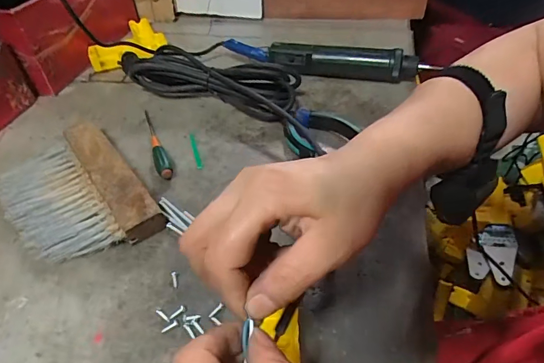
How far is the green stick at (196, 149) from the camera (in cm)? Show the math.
Edges: (191, 133), (200, 169)
True size across the line of sight ~ 4.3 cm
Size in the image = sqrt((200 - 191)**2 + (169 - 133)**2) = 37 px
Focal length ~ 400 px
Depth = focal length * true size / size in the image = 400 * 4.3 / 37 = 46.5 cm
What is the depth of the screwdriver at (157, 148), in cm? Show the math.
Edges: (146, 110), (163, 179)
True size across the line of sight ~ 8.4 cm
Size in the image = sqrt((163 - 146)**2 + (179 - 110)**2) = 71 px
Depth = focal length * true size / size in the image = 400 * 8.4 / 71 = 47.3 cm
